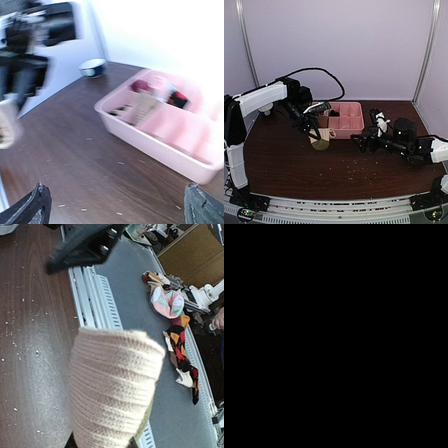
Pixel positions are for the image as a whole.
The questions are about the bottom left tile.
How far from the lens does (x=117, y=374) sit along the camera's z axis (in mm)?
64

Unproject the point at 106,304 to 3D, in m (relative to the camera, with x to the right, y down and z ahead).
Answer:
(-0.015, -0.083, 0.480)

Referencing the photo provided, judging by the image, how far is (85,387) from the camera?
2.68 inches

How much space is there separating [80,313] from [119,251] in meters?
0.391

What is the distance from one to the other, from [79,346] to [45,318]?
0.984 ft

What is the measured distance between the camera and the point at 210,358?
974 mm

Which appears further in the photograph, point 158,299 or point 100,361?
point 158,299

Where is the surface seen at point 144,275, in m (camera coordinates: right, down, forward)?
(0.126, -0.231, 0.684)

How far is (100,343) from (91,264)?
11.9 cm

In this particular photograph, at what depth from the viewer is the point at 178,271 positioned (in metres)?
2.646

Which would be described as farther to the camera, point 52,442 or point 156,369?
point 52,442

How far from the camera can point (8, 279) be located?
325 millimetres

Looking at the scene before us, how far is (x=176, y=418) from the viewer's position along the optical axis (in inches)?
18.82

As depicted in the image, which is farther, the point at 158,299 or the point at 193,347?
the point at 193,347

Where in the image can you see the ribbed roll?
[111, 395]

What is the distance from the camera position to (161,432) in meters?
0.421

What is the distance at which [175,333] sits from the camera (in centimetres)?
61.7

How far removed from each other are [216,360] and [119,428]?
1.068 meters
